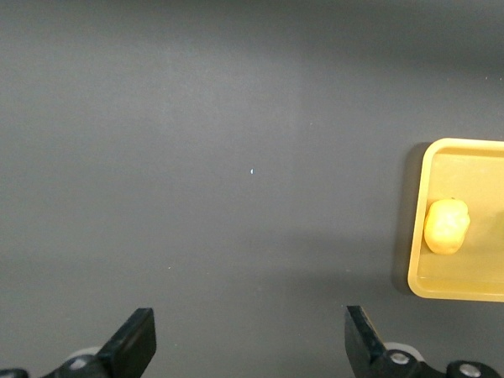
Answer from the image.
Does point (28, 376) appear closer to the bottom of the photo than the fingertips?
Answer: yes
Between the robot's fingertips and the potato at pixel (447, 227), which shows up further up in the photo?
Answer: the potato at pixel (447, 227)
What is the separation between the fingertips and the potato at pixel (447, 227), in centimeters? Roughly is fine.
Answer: 42 cm
